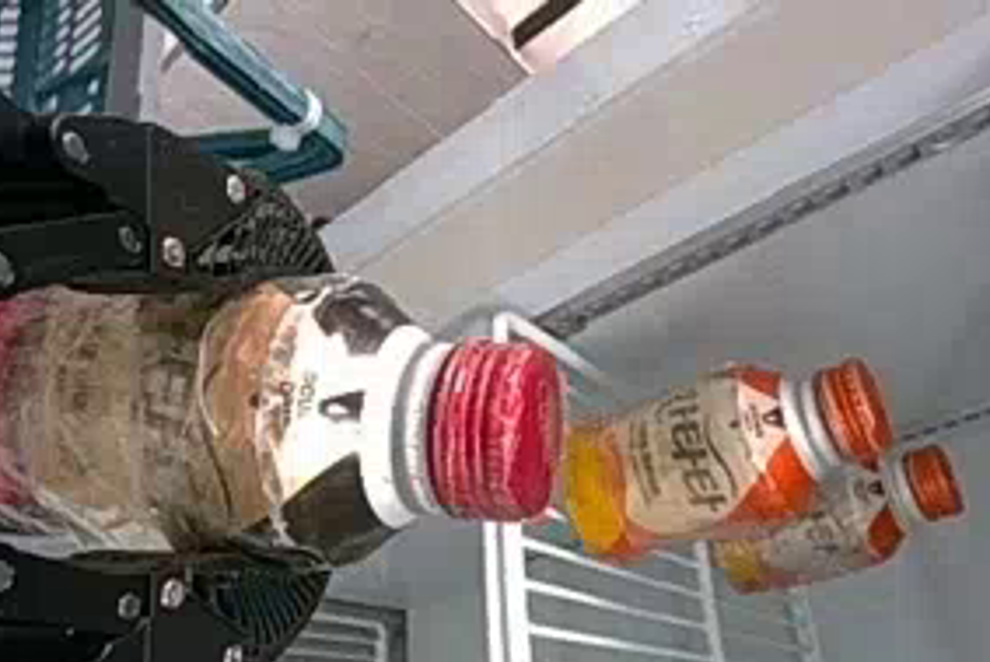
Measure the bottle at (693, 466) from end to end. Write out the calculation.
Real size ~ 13.1 cm
Edges: (568, 509), (883, 403)
Size in the image = sqrt((883 - 568)**2 + (509 - 403)**2) = 332 px
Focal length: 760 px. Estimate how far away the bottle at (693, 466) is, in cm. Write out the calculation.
Depth = focal length * real size / size in the image = 760 * 13.1 / 332 = 30.0 cm
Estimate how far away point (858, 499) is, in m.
0.390
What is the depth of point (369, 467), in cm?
14.8
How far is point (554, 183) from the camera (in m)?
0.291
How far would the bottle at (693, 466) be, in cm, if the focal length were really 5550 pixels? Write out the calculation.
Depth = focal length * real size / size in the image = 5550 * 13.1 / 332 = 219.0 cm
